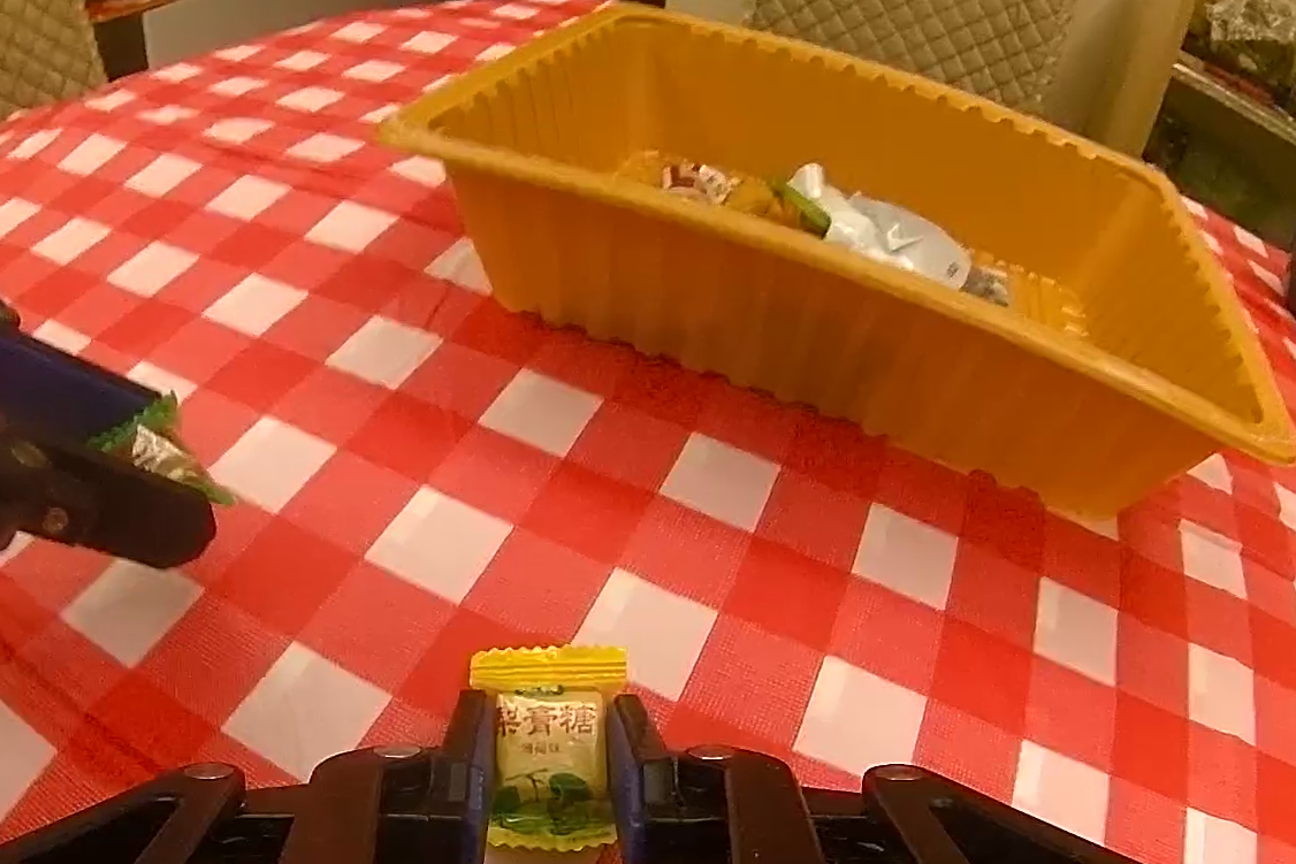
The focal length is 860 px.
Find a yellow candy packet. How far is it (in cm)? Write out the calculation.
Pixel: (554, 696)
Edge pixels: (548, 648), (548, 849)
Size in pixels = 849 - 648 = 201 px
Actual size: about 3.5 cm
Distance = focal length * actual size / size in pixels = 860 * 3.5 / 201 = 15.0 cm
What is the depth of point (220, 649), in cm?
18.6
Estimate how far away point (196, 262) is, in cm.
29.2
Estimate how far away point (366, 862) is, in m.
0.071
